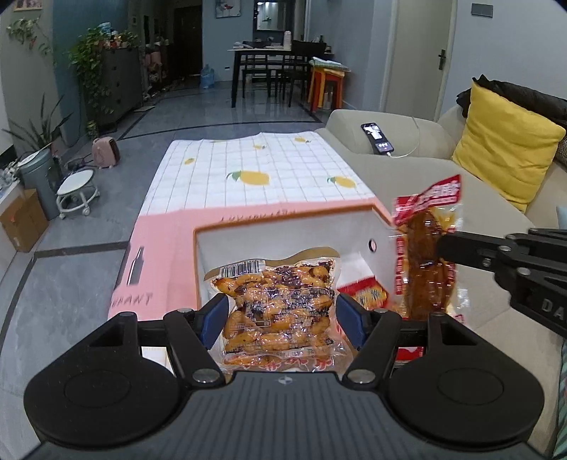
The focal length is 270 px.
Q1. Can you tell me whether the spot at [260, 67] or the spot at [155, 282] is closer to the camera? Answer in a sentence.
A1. Looking at the spot at [260, 67] and the spot at [155, 282], the camera sits closer to the spot at [155, 282].

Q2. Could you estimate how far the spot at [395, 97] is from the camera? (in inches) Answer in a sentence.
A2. The z-distance from the camera to the spot at [395, 97] is 88.1 in.

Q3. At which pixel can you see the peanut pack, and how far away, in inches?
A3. [279, 301], 5.6 in

